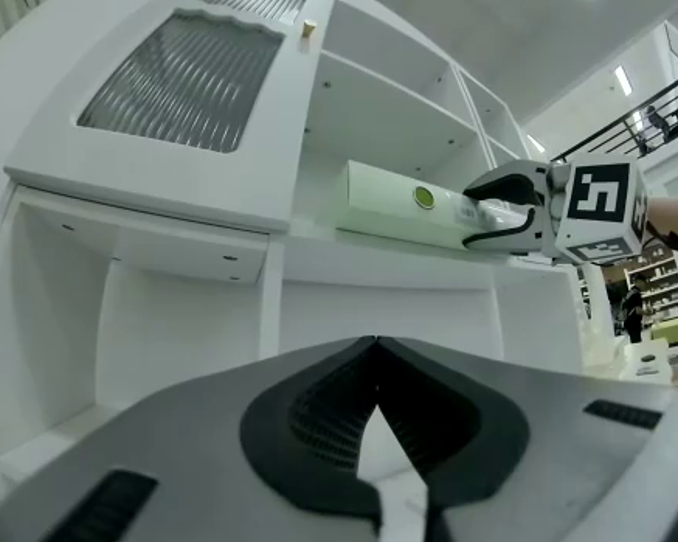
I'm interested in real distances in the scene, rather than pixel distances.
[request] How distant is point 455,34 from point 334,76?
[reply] I get 504.4 cm.
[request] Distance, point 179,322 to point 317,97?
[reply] My estimate is 45.4 cm.
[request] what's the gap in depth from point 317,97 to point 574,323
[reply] Depth difference is 6.8 cm.
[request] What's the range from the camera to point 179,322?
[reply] Its depth is about 35.2 cm.
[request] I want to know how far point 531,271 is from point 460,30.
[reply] It's about 512.6 cm.
